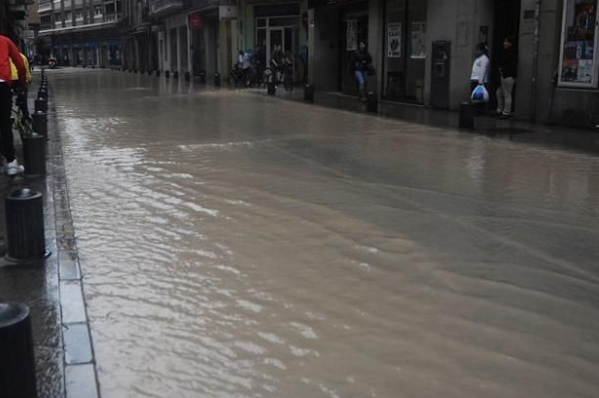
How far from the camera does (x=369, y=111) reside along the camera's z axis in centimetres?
1669

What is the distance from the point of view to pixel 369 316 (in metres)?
3.84

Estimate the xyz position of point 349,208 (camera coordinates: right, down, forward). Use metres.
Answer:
(0.49, 0.09, 6.34)

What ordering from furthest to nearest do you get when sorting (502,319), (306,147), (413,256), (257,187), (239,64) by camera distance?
(239,64) > (306,147) > (257,187) > (413,256) > (502,319)

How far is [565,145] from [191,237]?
24.1 feet

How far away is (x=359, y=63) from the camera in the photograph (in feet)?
67.0

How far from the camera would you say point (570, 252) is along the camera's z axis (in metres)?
4.95

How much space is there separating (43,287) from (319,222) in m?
2.39

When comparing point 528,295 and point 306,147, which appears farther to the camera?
point 306,147

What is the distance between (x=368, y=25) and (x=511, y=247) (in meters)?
18.6

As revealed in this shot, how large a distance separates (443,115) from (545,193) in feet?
29.5

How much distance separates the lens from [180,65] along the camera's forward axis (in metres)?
47.4

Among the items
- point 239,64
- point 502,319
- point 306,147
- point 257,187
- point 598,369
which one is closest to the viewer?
point 598,369

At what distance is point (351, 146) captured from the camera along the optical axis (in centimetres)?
1046

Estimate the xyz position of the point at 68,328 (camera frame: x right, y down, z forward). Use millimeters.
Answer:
(-1269, 708, 3742)

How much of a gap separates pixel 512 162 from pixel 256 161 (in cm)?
359

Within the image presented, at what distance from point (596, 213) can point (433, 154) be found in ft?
12.2

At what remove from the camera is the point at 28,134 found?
8385 mm

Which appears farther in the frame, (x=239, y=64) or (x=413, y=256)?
(x=239, y=64)

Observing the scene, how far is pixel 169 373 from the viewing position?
3300 mm

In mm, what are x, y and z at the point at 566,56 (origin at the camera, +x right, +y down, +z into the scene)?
(5462, -2900, 12745)

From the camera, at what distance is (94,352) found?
350cm

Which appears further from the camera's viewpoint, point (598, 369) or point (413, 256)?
point (413, 256)
